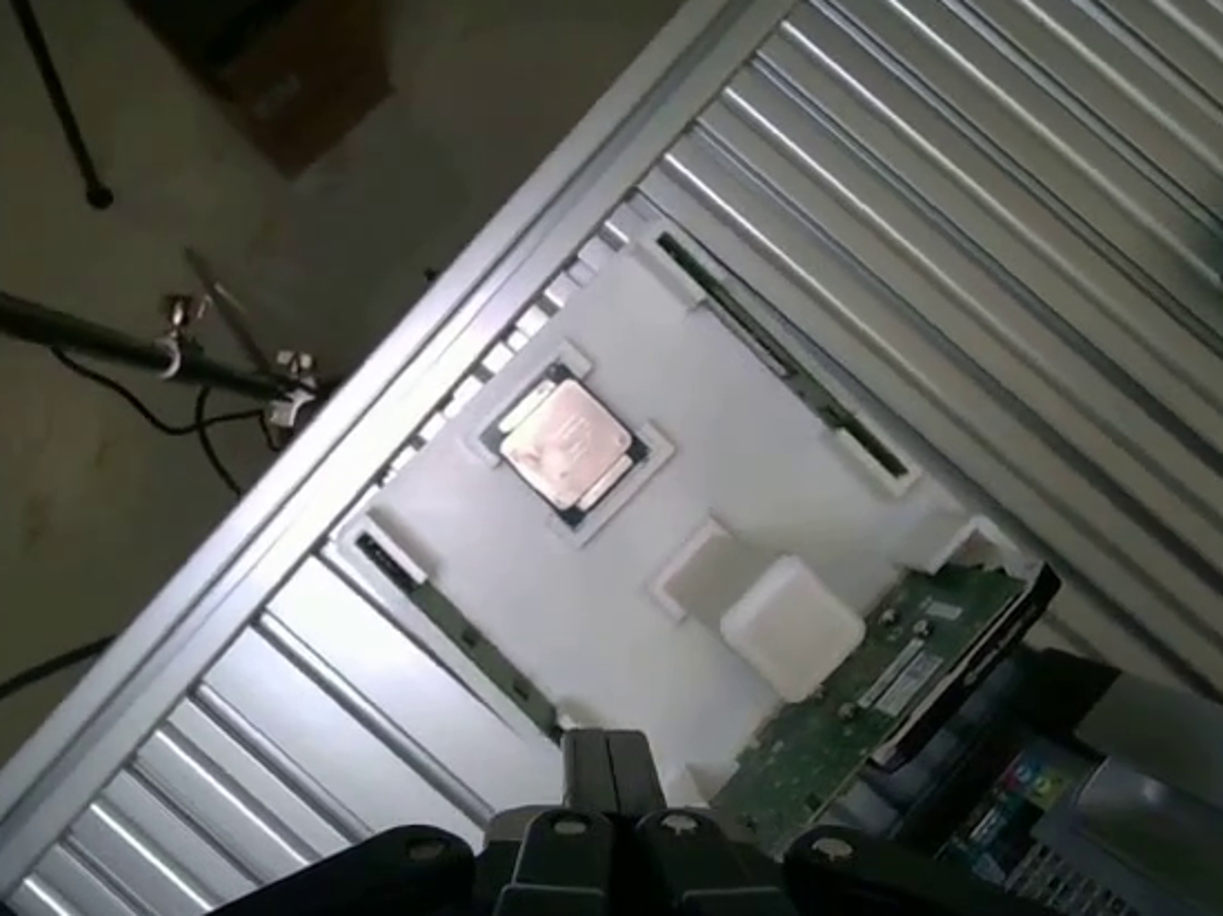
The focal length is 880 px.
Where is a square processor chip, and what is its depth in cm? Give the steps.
Position in the image: (559, 439)
Edge pixels: (520, 399), (610, 489)
Apparent span = sqrt((610 - 520)^2 + (489 - 399)^2) = 127 px
Actual span: about 5.1 cm
Depth = focal length * actual span / apparent span = 880 * 5.1 / 127 = 35.3 cm
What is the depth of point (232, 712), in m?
0.366
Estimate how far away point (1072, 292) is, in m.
0.378
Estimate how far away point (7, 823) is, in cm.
36.1
